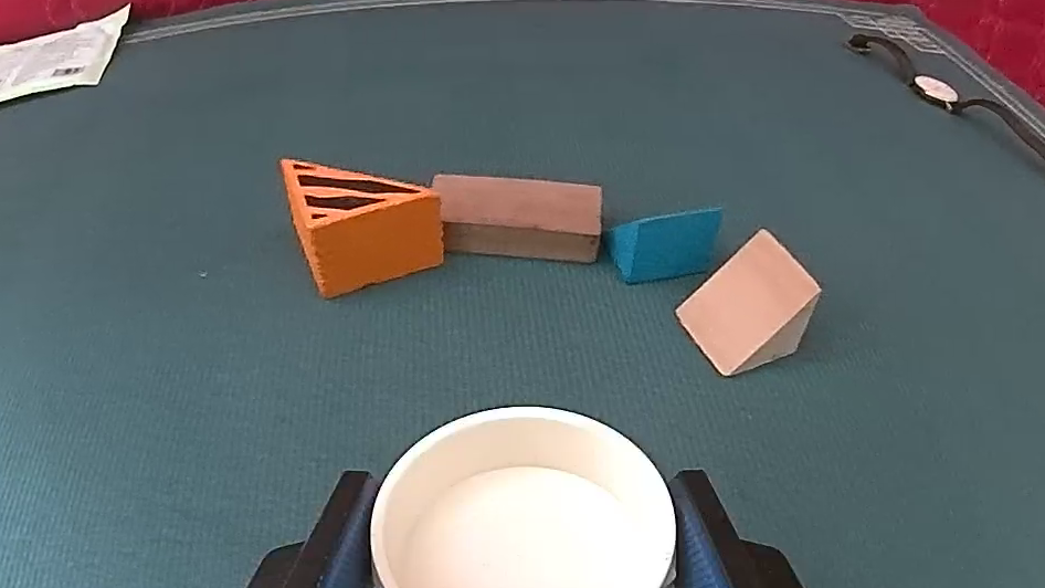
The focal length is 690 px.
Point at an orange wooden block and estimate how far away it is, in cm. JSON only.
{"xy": [362, 228], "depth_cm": 19.7}
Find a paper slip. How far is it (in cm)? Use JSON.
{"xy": [62, 59], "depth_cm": 33.3}
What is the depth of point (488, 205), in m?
0.223
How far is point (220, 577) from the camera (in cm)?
14.2
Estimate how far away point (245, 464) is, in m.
0.165
